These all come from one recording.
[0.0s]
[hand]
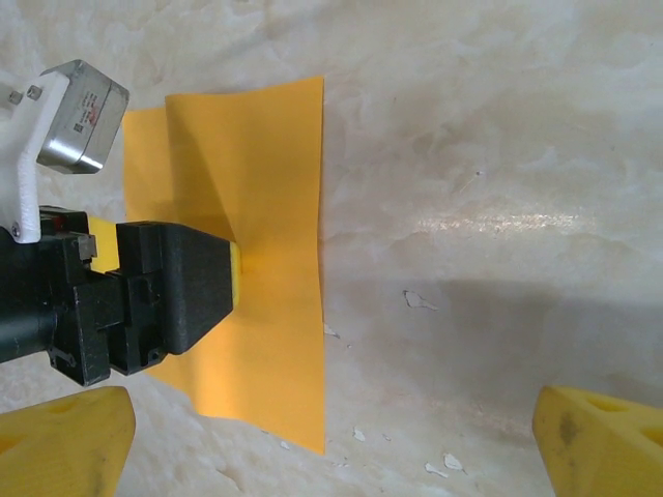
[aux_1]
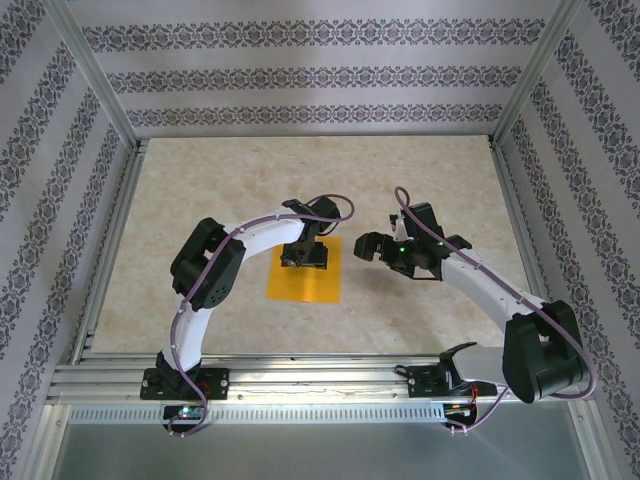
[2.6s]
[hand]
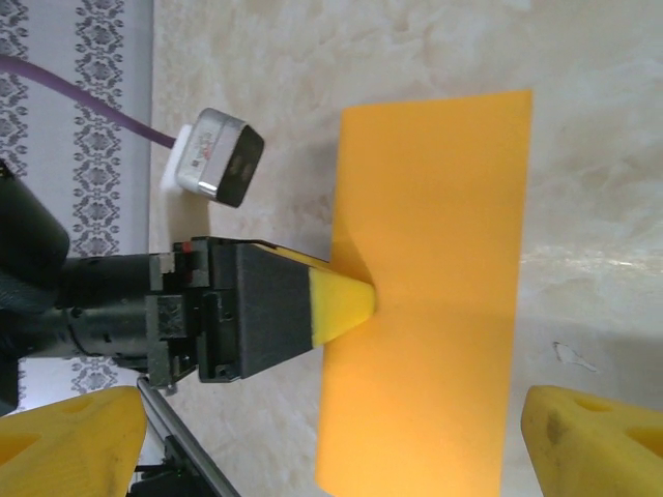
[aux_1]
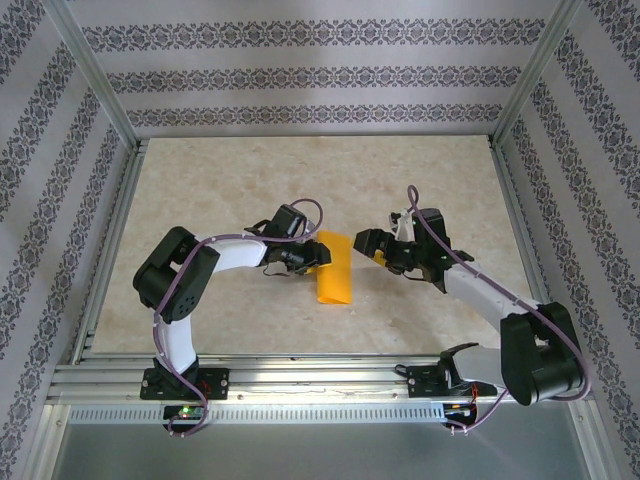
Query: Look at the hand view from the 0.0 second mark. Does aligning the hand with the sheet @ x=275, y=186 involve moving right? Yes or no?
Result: No
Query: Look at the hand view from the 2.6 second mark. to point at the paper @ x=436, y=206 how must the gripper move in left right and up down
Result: 5.2 cm right, 0.6 cm up
